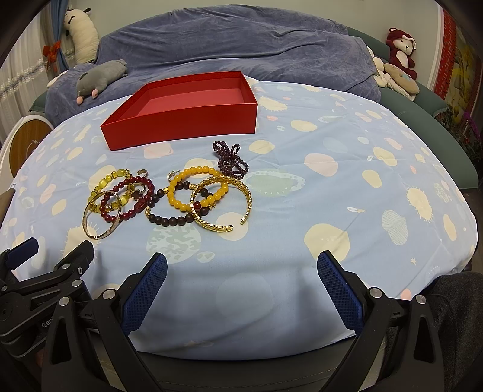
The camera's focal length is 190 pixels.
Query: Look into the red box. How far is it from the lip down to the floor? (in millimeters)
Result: 47
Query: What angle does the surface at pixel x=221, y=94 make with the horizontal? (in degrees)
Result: 2
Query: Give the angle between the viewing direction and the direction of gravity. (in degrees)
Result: 40
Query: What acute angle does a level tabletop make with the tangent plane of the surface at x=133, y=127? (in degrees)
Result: 90
